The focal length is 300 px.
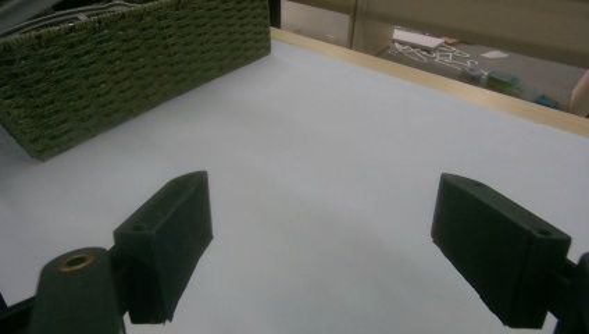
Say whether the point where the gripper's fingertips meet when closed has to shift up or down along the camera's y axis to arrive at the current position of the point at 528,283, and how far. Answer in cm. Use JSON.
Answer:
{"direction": "down", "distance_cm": 2.0}

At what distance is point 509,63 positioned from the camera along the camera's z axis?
6.563 feet

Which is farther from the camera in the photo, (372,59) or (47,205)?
(372,59)

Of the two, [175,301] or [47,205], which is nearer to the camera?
[175,301]

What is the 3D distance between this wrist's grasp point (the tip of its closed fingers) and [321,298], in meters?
0.14

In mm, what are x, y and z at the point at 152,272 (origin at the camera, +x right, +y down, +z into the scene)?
(-32, 24, 68)

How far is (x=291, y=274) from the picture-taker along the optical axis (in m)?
0.23

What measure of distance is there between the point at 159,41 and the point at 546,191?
0.46 metres

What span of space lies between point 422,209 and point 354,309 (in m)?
0.12

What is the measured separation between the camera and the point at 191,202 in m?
0.09

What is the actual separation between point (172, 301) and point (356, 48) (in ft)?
6.65

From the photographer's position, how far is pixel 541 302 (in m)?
0.07

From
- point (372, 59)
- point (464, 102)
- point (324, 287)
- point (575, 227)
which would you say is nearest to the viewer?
point (324, 287)

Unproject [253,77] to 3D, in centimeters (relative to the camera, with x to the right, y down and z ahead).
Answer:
(-6.3, -13.9, 46.8)

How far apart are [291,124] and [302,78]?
0.406ft

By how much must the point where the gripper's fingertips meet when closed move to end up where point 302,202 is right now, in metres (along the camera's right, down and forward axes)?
(-0.001, 0.027, 0.173)

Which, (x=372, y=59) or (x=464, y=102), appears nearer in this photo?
(x=464, y=102)

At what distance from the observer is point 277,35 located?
25.15 inches

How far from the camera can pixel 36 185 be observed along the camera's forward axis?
30.0 cm

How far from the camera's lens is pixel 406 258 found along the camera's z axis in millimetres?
242

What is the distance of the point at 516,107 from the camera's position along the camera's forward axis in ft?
1.45

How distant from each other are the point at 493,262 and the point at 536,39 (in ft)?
5.58

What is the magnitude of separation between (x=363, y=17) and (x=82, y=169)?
1.82 m

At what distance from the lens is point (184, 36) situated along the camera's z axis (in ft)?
1.29

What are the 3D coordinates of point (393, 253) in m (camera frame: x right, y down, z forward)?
(0.081, 0.071, 0.245)

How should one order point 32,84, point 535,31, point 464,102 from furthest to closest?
1. point 535,31
2. point 464,102
3. point 32,84

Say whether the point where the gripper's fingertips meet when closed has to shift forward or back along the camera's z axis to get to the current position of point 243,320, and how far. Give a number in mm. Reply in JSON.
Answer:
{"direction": "forward", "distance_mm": 95}
